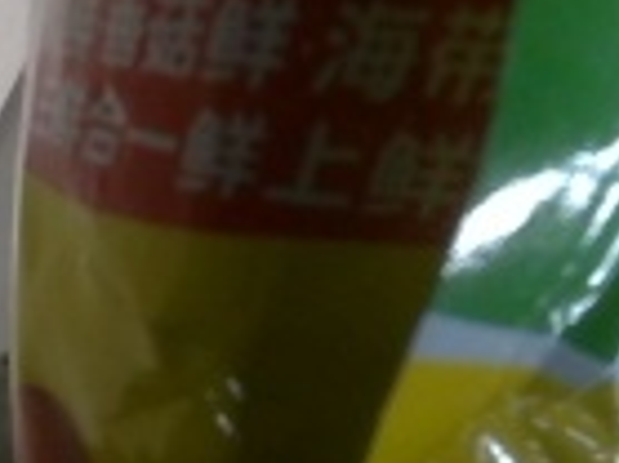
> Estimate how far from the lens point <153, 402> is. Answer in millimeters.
Estimated at 60 millimeters.
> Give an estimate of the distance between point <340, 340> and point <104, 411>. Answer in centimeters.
I'd say 1.6 centimeters.
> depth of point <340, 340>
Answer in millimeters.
58 millimeters, roughly.
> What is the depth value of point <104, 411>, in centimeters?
It's 6.1 centimeters away.
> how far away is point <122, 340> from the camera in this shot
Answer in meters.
Estimated at 0.060 meters.
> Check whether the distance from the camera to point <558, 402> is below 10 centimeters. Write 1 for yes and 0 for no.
1
